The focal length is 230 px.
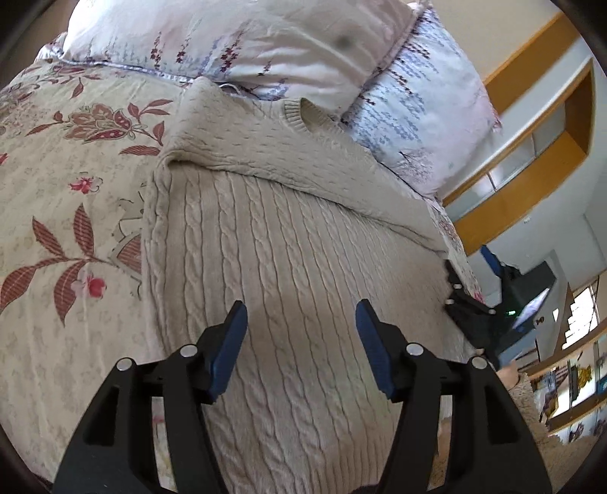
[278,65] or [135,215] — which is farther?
[278,65]

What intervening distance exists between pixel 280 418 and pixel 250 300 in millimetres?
75

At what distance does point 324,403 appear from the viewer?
126mm

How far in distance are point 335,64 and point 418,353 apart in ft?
1.271

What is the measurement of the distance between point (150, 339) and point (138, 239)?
5.9 cm

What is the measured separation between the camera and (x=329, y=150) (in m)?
0.338

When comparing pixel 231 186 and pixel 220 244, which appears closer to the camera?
pixel 220 244

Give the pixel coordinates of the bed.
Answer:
(57, 160)

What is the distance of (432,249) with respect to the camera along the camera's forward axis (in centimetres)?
39.6

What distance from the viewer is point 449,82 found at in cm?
33.5

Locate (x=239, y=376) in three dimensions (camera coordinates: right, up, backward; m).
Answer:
(-0.034, -0.070, -0.110)

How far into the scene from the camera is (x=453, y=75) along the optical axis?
0.323 m

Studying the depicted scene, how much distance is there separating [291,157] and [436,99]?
39.2 centimetres

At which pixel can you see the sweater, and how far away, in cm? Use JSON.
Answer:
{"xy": [288, 243], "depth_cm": 18.4}

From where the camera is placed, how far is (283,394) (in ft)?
0.384

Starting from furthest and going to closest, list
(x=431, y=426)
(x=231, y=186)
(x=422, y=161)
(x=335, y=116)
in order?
(x=422, y=161), (x=335, y=116), (x=231, y=186), (x=431, y=426)

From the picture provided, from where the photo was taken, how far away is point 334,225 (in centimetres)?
23.3

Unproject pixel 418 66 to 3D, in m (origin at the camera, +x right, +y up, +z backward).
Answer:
(0.235, 0.365, -0.320)

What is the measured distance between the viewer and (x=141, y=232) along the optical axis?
117mm
